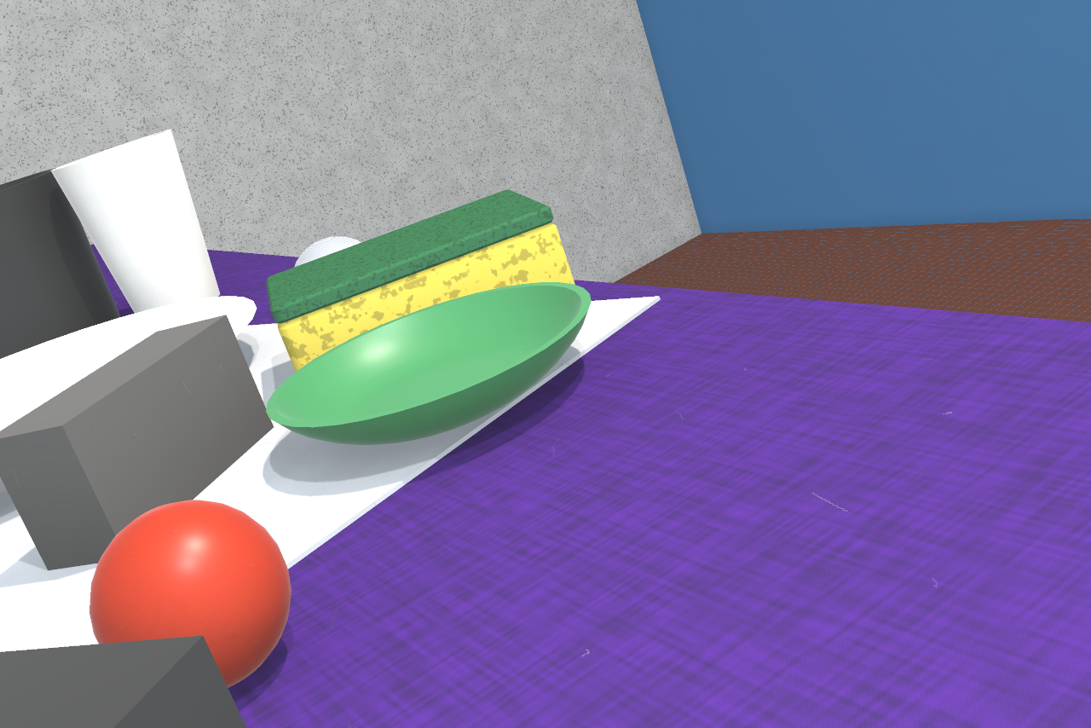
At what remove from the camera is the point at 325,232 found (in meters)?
3.39

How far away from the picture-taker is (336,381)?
388mm

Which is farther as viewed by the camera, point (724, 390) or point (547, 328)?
point (547, 328)

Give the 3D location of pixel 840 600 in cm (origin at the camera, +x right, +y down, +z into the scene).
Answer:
(5.2, 4.1, 20.5)

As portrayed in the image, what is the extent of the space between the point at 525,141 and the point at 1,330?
3270mm

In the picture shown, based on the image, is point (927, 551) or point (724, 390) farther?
point (724, 390)

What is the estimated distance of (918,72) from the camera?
11.059ft

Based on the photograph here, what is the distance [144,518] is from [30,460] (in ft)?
0.36

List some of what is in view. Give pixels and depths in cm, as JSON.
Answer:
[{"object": "bowl", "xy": [433, 366], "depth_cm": 39.4}, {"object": "block", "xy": [131, 439], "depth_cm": 33.9}]

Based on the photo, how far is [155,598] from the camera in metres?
0.22

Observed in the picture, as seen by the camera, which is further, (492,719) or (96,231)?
(96,231)

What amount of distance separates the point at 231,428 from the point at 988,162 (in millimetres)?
3300

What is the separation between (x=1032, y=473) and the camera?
22.4 centimetres

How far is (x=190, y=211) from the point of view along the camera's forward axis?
66.8cm

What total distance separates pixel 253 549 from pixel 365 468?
102 mm

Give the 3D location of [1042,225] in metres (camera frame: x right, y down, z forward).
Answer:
(1.374, -0.383, 3.240)

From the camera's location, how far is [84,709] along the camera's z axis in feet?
0.52

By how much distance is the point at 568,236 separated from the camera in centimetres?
394.4
